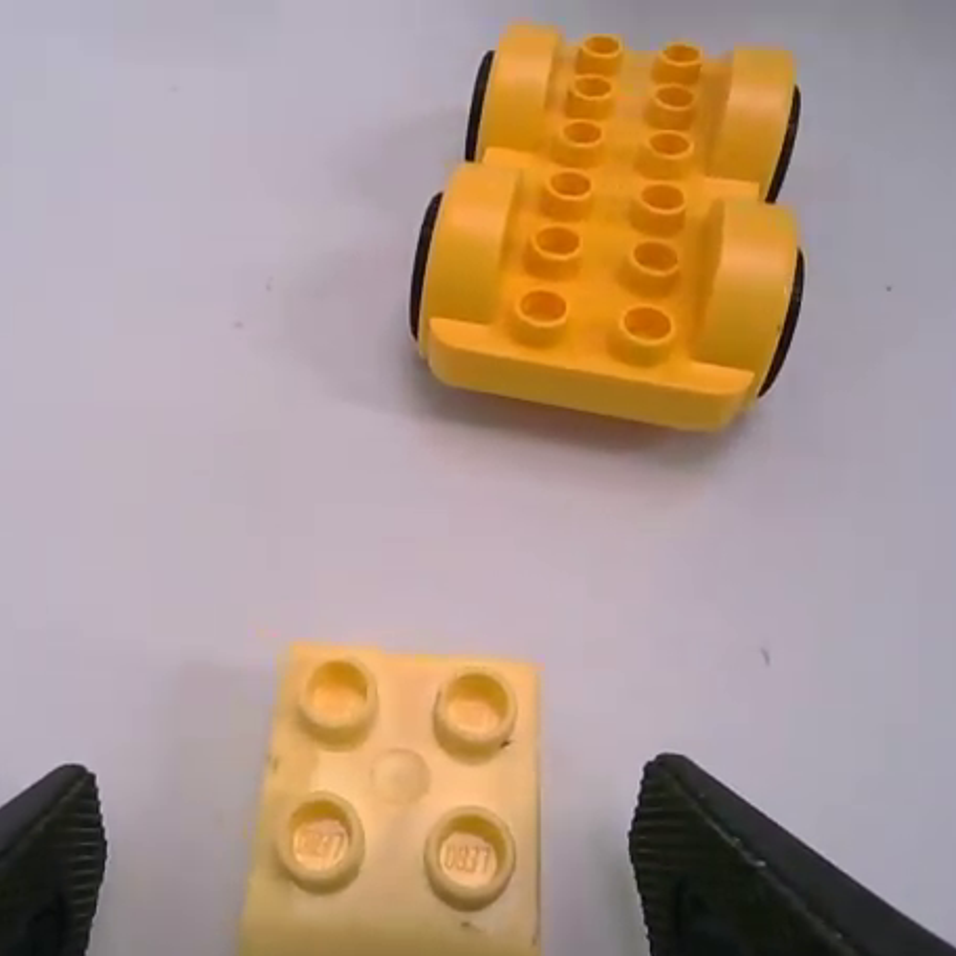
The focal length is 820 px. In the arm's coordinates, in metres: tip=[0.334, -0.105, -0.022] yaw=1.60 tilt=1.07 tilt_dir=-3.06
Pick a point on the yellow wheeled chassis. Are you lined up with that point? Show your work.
Yellow wheeled chassis: pixel (600, 275)
Where the gripper would land if lowered vertically: (370, 808)
Gap right in the image ≈ 0.040 m
Gap up in the image ≈ 0.085 m
Image right, in the arm's axes = (cos(yaw), sin(yaw)) = (cos(1.60), sin(1.60)) = (-0.029, 1.000)
Image up, in the arm's axes = (-sin(yaw), cos(yaw)) = (-1.000, -0.029)
Move = gap right × image right + gap up × image up = 0.040 × (-0.029, 1.000) + 0.085 × (-1.000, -0.029) = (-0.086, 0.038) m
Target = tip + move = (0.334, -0.105) + (-0.086, 0.038) = (0.248, -0.067) m
Length of the move = √((-0.086)² + 0.038²) = 0.094 m
Lined up (within 0.02 m)? 0.094 ≥ 0.02, so no
